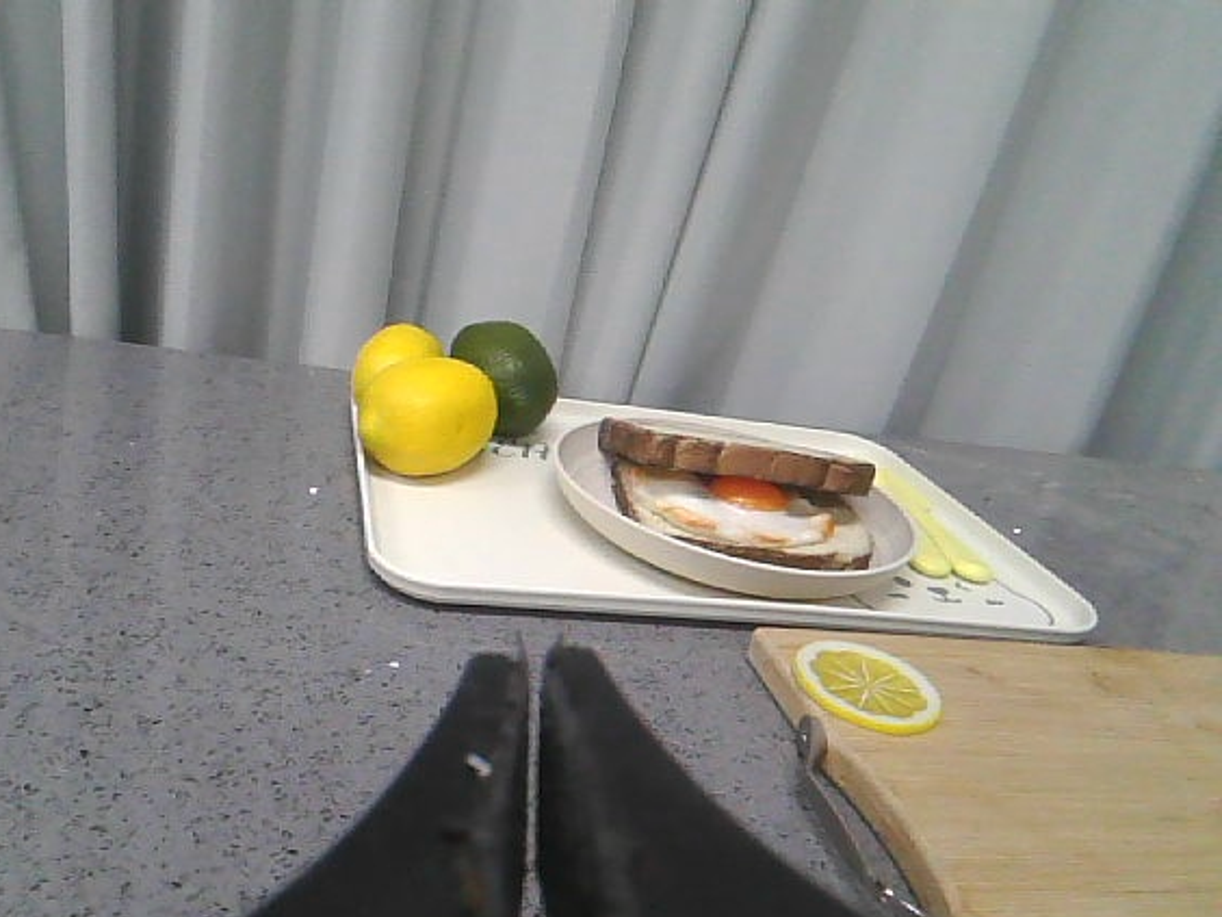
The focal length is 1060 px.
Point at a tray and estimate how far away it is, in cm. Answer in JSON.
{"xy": [477, 536], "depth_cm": 53.0}
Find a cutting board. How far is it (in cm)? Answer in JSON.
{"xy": [1051, 818], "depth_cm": 37.7}
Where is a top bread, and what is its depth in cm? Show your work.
Location: (800, 467)
Opposite edges: (599, 437), (871, 477)
Size in the image = sqrt((871 - 599)^2 + (477 - 437)^2) = 275 px
True size ≈ 14.8 cm
Distance from the camera = focal length * true size / size in the image = 1060 * 14.8 / 275 = 57.0 cm
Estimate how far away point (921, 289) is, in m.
0.819
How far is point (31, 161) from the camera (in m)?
0.664
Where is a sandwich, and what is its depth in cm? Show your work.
Location: (752, 499)
Opposite edges: (612, 476), (858, 517)
Size in the image = sqrt((858 - 612)^2 + (517 - 476)^2) = 249 px
True size ≈ 13.7 cm
Distance from the camera = focal length * true size / size in the image = 1060 * 13.7 / 249 = 58.3 cm
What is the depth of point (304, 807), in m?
0.333
